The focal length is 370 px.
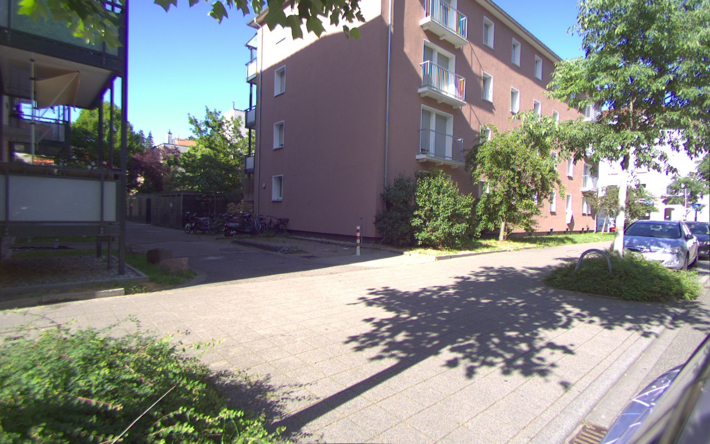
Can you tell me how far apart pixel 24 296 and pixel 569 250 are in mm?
17023

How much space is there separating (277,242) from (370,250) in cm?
433

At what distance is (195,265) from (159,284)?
8.50 ft

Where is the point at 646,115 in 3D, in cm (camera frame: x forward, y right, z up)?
(918, 740, 246)

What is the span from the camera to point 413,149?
51.5 feet

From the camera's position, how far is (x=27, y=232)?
18.9 feet

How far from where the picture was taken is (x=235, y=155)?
27462mm

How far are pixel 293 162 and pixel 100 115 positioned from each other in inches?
401

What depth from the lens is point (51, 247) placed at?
11.7 m

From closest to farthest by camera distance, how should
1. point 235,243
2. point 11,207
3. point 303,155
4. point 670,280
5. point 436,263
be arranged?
point 11,207 → point 670,280 → point 436,263 → point 235,243 → point 303,155

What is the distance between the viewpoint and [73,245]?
11.1 m

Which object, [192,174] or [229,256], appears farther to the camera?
[192,174]

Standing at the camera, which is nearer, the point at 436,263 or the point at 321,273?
the point at 321,273

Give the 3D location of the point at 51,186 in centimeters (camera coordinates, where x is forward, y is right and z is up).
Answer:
(595, -483, 48)

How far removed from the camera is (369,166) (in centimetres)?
1460

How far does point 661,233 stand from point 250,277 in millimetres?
13693

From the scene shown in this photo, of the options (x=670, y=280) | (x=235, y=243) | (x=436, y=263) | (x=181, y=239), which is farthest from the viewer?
(x=181, y=239)

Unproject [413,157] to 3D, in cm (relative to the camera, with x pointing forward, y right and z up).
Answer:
(1564, 272, 249)

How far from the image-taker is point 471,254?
12687mm

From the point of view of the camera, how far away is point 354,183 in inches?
599

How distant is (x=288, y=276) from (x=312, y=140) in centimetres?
1074

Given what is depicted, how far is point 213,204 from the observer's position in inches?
961

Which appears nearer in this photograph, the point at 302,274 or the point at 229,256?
the point at 302,274
